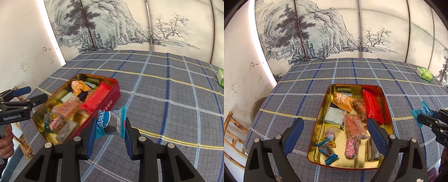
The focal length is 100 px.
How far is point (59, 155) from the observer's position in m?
0.06

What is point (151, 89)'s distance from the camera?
288 mm

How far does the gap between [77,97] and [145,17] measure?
662 millimetres

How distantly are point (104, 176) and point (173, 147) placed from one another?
14.8cm

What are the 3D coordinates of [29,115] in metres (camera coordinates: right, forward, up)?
(-0.122, 0.102, -0.035)

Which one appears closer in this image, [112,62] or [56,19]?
[112,62]

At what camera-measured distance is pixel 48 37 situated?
0.87m

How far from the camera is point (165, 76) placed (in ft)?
1.06

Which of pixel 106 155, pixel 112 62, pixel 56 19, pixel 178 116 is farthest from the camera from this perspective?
pixel 56 19

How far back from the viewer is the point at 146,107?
0.24 meters

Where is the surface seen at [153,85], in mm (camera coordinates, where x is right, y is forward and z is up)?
(135, 299, 18)

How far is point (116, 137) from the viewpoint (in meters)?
0.19

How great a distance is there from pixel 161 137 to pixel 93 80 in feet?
0.87

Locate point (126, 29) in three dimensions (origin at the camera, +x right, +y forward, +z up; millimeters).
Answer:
(109, 620, 461)

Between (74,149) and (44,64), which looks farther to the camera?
(44,64)

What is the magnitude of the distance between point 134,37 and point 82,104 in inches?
25.30

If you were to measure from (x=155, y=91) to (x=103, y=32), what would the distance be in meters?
0.67

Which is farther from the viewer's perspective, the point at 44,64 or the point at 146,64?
the point at 44,64

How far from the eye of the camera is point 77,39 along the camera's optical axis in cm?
81.8

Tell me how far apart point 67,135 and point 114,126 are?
13.2 cm

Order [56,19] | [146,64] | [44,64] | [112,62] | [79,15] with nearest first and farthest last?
[146,64] < [112,62] < [79,15] < [56,19] < [44,64]

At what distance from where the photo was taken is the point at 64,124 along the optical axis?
221 millimetres

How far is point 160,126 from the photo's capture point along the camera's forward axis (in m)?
0.19
